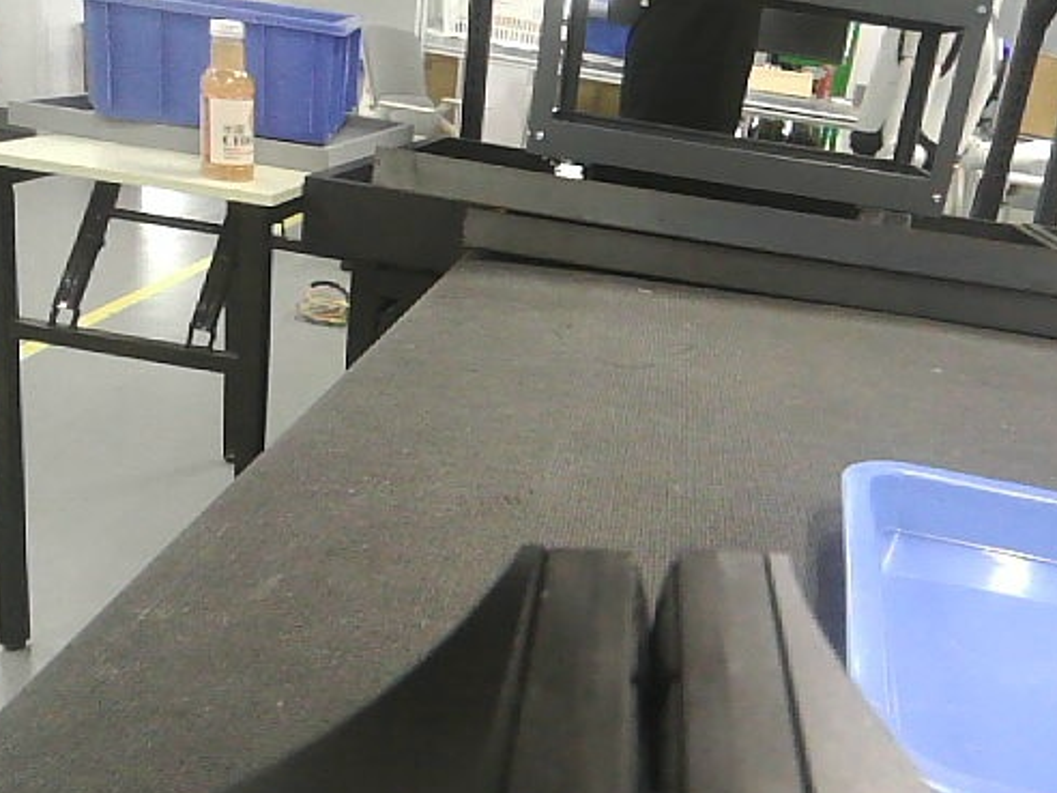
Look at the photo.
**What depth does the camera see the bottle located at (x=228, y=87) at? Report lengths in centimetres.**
~131.5 centimetres.

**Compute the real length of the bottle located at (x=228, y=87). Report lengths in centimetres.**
~19.4 centimetres.

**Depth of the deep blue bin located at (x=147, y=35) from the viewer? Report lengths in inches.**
~56.5 inches.

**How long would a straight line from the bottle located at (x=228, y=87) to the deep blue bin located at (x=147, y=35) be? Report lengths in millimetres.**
~221 millimetres.

